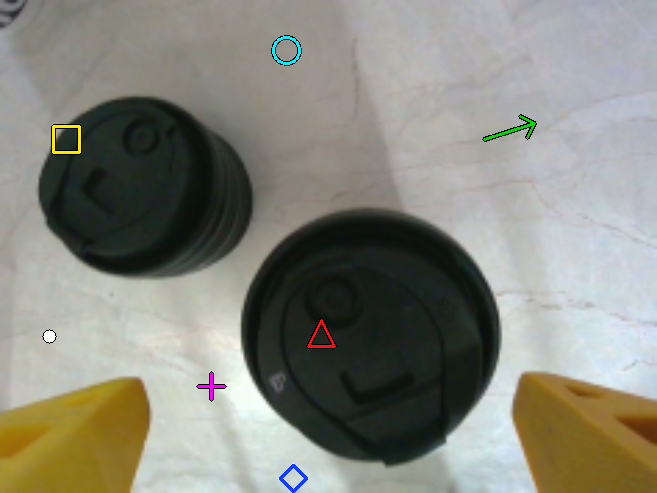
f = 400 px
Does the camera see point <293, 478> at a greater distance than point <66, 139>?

Yes.

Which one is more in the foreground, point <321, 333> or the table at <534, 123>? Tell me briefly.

Point <321, 333> is nearer the lens.

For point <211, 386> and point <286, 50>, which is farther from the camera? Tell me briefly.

point <211, 386>

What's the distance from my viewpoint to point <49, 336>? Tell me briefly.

Approximately 28.1 cm.

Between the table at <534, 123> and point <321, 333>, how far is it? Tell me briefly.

About 17.5 cm apart.

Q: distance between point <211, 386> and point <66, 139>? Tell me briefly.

That's roughly 17.7 cm.

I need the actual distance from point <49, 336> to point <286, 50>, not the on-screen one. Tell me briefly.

25.0 cm or so.

